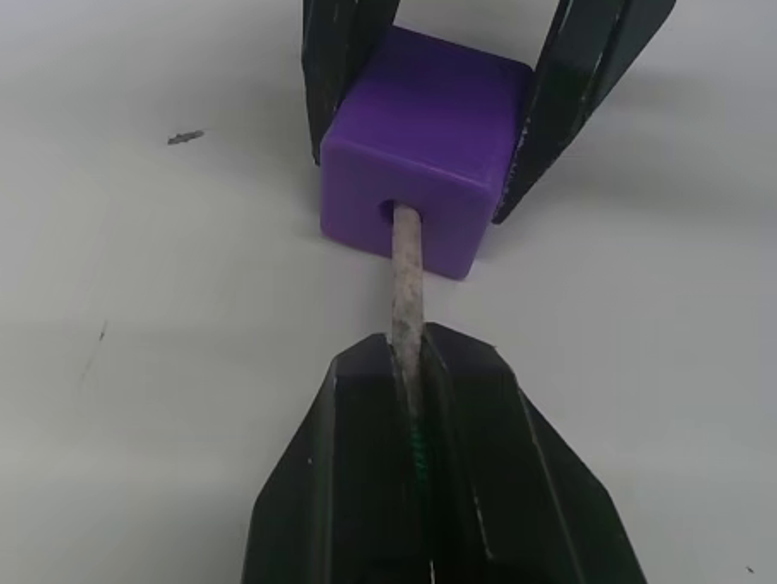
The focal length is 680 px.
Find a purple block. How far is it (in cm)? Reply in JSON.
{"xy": [420, 148], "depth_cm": 10.6}
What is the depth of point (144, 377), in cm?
11.2
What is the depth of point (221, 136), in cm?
13.7
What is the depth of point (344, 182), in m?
0.112
